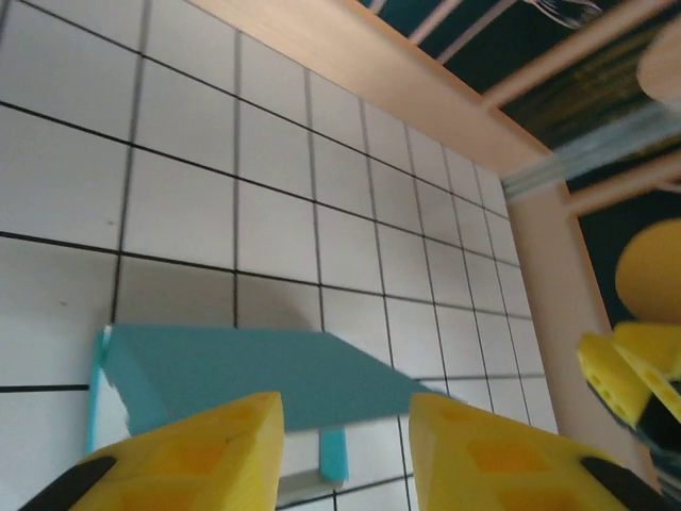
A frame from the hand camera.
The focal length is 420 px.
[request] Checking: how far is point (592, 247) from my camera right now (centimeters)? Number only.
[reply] 75.4
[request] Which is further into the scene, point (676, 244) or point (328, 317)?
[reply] point (676, 244)
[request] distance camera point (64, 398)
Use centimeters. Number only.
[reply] 27.4
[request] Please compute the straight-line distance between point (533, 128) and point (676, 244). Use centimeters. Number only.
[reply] 29.2
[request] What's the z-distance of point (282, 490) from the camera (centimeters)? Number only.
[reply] 35.1
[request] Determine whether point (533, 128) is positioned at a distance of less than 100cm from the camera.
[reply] Yes.
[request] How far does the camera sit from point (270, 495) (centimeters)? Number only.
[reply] 7.9
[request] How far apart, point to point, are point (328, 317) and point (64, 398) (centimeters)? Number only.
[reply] 24.3
